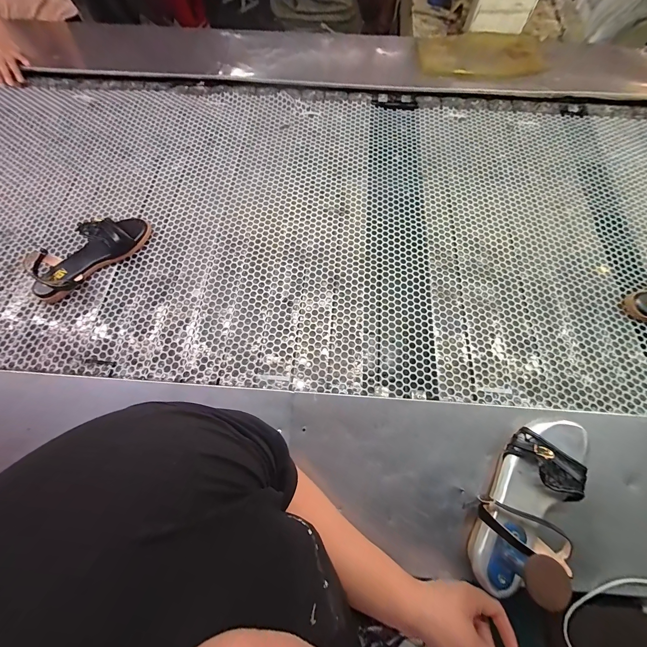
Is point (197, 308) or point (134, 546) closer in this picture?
point (134, 546)

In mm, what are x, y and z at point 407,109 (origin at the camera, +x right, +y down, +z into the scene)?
(237, -607, 770)

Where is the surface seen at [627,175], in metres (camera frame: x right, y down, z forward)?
(0.760, -0.369, 0.681)

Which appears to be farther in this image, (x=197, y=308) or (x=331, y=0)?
(x=331, y=0)

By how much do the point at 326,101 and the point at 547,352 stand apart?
832mm

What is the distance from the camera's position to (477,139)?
719 millimetres

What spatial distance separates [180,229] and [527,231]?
791 mm

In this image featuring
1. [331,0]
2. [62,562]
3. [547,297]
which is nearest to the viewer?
[62,562]

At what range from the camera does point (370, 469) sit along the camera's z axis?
42.2 centimetres

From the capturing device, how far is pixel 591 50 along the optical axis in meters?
0.83

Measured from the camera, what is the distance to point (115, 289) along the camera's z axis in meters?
0.56

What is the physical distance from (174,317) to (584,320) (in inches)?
31.98

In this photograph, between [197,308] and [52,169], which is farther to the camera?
[52,169]

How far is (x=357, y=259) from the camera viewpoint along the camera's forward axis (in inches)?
23.33

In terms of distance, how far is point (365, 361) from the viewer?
0.51 meters

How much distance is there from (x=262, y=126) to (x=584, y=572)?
3.614ft

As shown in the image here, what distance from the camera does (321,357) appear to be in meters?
0.51

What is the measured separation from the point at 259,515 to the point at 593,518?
1.696ft

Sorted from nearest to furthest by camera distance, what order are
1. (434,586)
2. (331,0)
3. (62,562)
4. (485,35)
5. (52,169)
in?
1. (62,562)
2. (434,586)
3. (52,169)
4. (485,35)
5. (331,0)

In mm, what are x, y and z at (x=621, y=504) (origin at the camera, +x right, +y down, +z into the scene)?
(443, 270, 405)

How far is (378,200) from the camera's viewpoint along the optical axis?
0.65 metres

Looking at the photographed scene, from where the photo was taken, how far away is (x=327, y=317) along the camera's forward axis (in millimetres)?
545

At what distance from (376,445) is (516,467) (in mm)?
199
